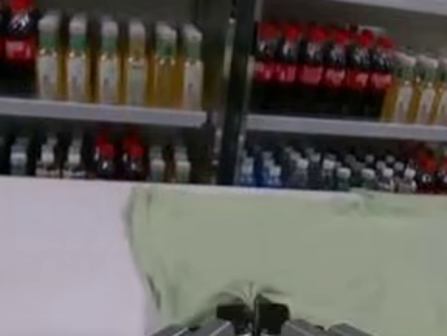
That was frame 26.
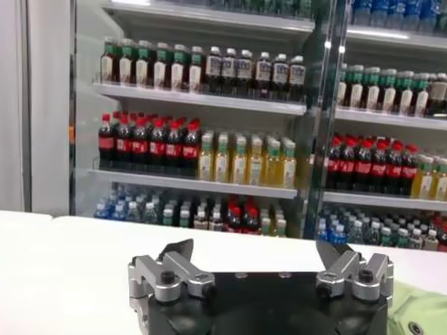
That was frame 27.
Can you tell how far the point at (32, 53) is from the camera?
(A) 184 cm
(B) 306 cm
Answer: (A)
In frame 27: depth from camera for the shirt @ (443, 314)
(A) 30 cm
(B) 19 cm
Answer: (A)
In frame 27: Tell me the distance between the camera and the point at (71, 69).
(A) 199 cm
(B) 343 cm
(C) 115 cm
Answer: (C)
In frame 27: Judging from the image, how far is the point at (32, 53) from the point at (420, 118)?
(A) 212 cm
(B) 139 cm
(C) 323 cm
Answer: (A)
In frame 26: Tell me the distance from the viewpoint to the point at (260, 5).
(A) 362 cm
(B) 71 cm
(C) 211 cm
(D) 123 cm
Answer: (D)
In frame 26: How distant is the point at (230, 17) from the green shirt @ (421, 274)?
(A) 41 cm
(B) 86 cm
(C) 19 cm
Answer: (B)
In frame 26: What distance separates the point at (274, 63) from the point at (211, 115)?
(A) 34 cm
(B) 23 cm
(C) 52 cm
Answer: (B)
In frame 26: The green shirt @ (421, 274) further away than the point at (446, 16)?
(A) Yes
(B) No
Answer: (B)
